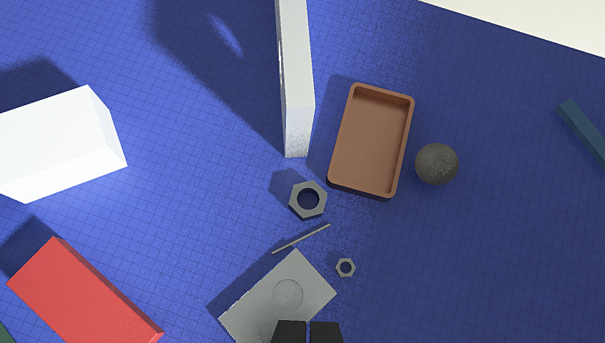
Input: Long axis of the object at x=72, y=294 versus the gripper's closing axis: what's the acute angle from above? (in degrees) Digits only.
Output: 37
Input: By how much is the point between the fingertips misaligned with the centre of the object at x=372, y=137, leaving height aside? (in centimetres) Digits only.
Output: 18
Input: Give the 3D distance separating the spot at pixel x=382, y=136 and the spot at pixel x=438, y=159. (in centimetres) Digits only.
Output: 6
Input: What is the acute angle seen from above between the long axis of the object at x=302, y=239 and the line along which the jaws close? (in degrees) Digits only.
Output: 29
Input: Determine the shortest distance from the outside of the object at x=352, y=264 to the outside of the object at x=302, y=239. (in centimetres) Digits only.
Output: 3
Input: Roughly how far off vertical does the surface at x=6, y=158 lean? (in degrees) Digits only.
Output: 90
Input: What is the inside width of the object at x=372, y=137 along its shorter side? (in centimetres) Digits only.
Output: 6
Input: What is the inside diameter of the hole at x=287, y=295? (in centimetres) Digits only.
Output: 3
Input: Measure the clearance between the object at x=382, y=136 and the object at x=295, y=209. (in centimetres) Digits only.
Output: 1
